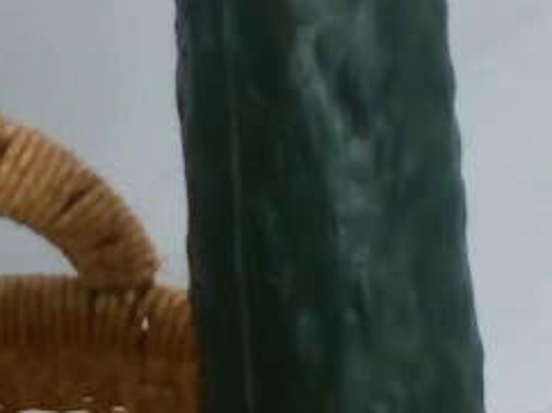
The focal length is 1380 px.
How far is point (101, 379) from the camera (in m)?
0.32
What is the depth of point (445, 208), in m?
0.14
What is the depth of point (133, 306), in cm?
29.3
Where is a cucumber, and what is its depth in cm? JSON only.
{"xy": [331, 302], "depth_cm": 13.6}
